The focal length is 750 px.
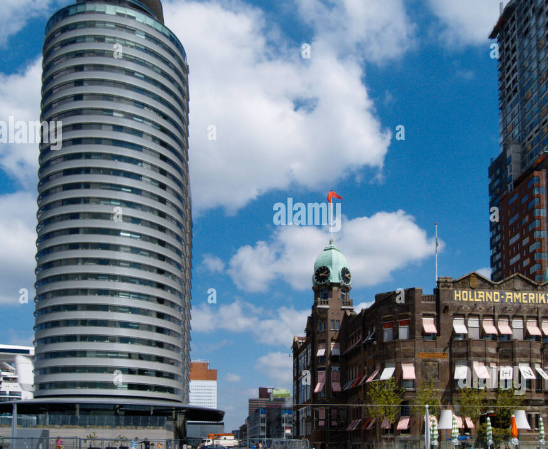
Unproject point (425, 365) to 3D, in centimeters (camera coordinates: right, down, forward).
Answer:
(1613, 1502, 7886)

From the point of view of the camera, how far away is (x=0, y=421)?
261 ft

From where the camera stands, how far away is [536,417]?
3026 inches

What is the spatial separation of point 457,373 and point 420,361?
13.3ft

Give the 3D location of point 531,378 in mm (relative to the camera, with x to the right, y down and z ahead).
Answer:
(27194, 16336, 77963)

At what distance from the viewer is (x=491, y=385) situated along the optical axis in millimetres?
78192

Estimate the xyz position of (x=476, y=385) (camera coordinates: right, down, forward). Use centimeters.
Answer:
(2084, 1660, 7605)

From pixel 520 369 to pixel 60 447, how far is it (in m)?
53.3

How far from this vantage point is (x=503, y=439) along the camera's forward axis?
70.3 metres

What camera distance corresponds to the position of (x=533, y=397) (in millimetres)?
77469

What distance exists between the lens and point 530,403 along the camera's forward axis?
77.2 metres

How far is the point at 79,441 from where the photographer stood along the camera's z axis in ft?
117

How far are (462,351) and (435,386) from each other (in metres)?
4.78

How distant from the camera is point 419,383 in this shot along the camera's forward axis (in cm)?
7761

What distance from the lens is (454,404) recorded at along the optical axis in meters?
77.1

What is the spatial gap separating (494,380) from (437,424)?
8.55 metres

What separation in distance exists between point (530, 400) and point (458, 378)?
26.0 ft

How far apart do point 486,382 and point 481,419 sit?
398cm
